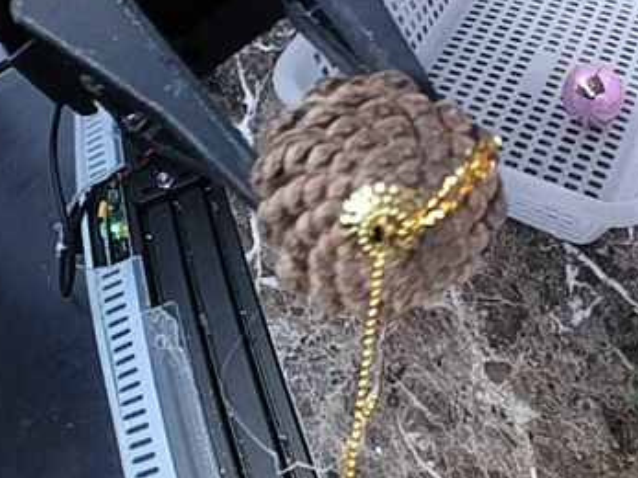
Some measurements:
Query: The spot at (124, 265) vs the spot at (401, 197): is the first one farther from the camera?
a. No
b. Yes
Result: b. Yes
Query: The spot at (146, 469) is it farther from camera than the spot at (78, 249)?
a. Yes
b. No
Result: b. No
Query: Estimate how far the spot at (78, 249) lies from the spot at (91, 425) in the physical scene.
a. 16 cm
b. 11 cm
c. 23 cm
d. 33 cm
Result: a. 16 cm
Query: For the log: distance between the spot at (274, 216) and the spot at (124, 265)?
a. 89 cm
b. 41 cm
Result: b. 41 cm
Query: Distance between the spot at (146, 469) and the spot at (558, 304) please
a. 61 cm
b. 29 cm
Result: b. 29 cm
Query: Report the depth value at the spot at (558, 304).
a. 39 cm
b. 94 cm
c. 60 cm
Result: a. 39 cm
